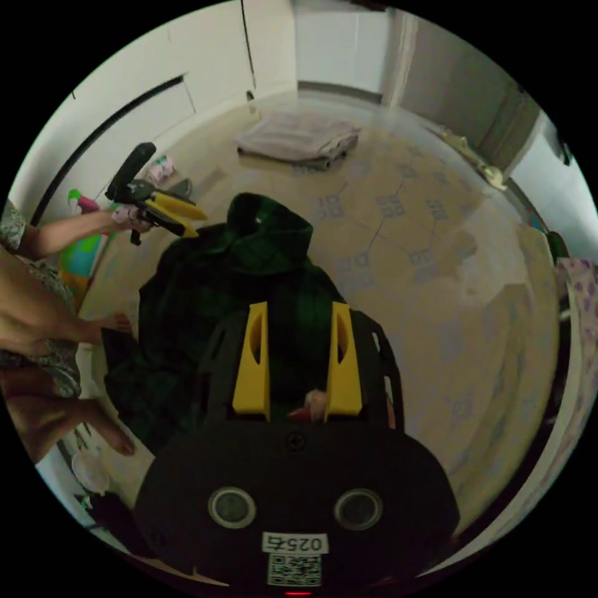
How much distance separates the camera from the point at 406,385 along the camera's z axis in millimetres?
247
